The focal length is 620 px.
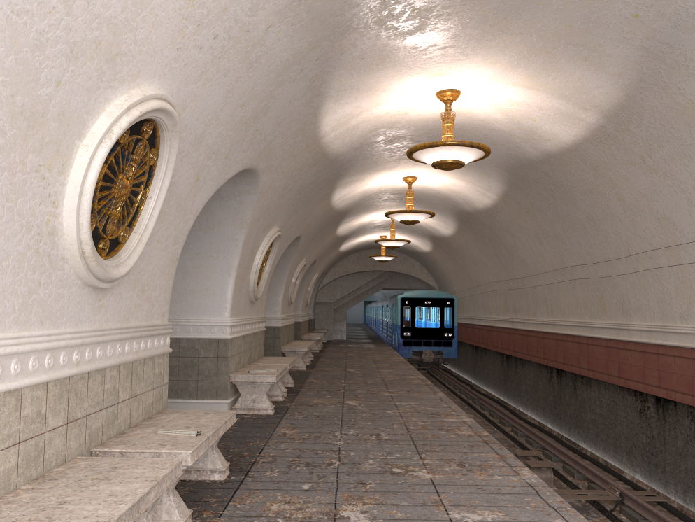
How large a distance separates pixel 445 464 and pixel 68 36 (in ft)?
14.8

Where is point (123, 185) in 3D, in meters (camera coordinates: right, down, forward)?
(-1.34, -0.45, 3.70)

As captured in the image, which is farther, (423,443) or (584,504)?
(584,504)

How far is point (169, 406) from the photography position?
26.0 ft

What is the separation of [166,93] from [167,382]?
8.43 ft

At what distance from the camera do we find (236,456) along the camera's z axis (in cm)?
570

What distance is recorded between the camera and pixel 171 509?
147 inches

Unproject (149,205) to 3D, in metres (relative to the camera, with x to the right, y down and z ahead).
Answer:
(-1.34, -0.38, 4.18)

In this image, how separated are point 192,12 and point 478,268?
1501 cm

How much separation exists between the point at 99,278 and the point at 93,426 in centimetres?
92

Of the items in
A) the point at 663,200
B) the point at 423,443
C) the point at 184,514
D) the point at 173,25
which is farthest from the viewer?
the point at 663,200

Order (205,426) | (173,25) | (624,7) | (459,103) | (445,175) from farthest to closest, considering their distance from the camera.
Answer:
(445,175), (459,103), (624,7), (205,426), (173,25)

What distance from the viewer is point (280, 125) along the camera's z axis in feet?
20.5

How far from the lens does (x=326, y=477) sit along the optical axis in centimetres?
503

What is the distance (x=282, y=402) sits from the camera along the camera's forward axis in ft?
29.7

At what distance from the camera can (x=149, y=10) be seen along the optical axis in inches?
122

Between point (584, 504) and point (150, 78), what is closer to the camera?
point (150, 78)

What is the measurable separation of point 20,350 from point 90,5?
5.19 feet

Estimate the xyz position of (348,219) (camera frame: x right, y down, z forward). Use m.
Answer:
(0.03, -1.07, 15.96)

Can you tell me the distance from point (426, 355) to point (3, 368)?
19.8m

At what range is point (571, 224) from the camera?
32.7 ft

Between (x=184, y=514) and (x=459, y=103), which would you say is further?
(x=459, y=103)

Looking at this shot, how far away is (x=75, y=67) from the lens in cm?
282
